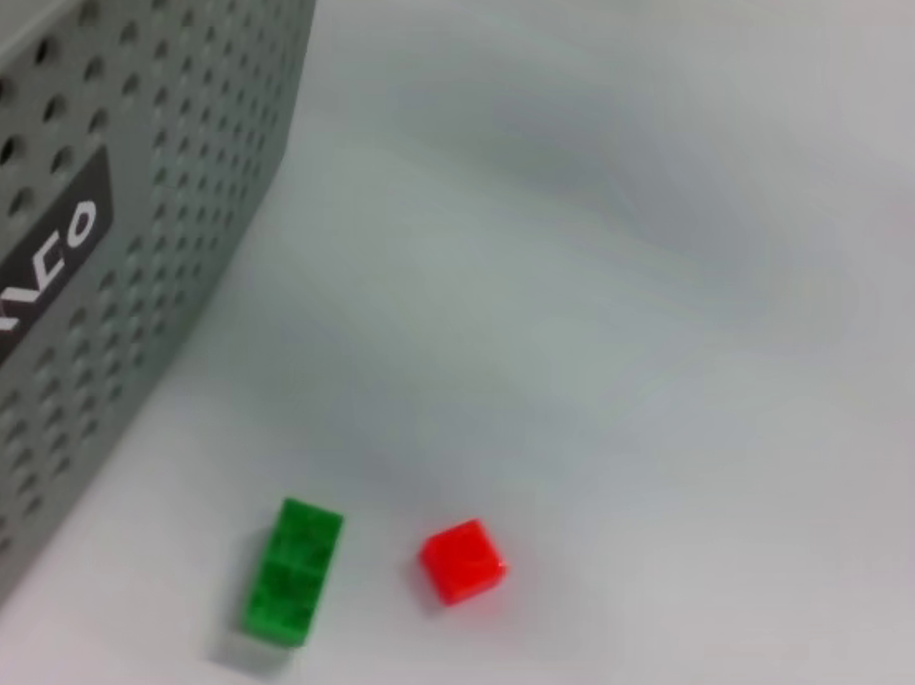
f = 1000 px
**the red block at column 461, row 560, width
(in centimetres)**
1.7

